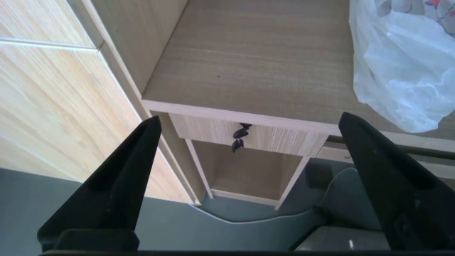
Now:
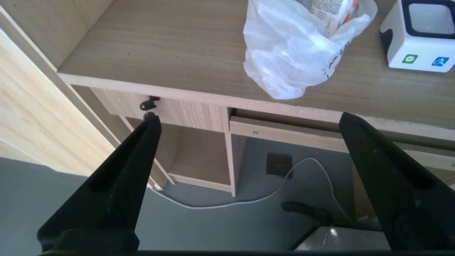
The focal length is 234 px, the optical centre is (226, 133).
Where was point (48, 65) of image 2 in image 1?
[134, 92]
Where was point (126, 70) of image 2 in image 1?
[221, 95]
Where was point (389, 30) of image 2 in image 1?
out of view
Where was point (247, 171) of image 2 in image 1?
hidden
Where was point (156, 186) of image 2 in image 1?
[195, 202]
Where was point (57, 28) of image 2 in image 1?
[144, 51]
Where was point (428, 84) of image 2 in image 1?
out of view
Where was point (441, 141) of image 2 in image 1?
out of view
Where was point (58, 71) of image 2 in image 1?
[142, 98]
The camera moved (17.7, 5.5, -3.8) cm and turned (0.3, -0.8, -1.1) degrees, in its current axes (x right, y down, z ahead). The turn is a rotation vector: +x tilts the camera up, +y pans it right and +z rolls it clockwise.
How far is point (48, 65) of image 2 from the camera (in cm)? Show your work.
In image 1: (134, 92)
Lens distortion: small
With the camera's turn undone = (134, 92) rotated by (-0.3, 0.8, 1.1) degrees = (139, 92)
Parallax in x = 139 - 48 = 91 px
Pixels from centre = 139 - 226 = -87 px
Depth = (focal length * move right - pixels from centre * move ahead) / parallax = (234 * 17.7 - (-87) * (-3.8)) / 91 = (4141.8 - 330.6) / 91 = 3811.2 / 91 = 41.9 cm
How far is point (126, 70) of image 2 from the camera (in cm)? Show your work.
In image 1: (221, 95)
Lens distortion: small
With the camera's turn undone = (221, 95) rotated by (-0.3, 0.8, 1.1) degrees = (225, 96)
Parallax in x = 225 - 126 = 99 px
Pixels from centre = 225 - 226 = -1 px
Depth = (focal length * move right - pixels from centre * move ahead) / parallax = (234 * 17.7 - (-1) * (-3.8)) / 99 = (4141.8 - 3.8) / 99 = 4138 / 99 = 41.8 cm
